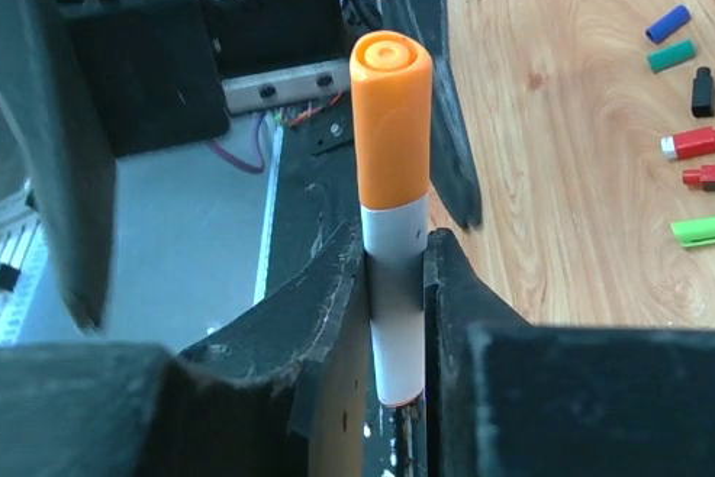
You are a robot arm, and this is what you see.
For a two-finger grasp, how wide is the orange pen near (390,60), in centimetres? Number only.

1.2

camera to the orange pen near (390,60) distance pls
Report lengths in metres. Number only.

0.090

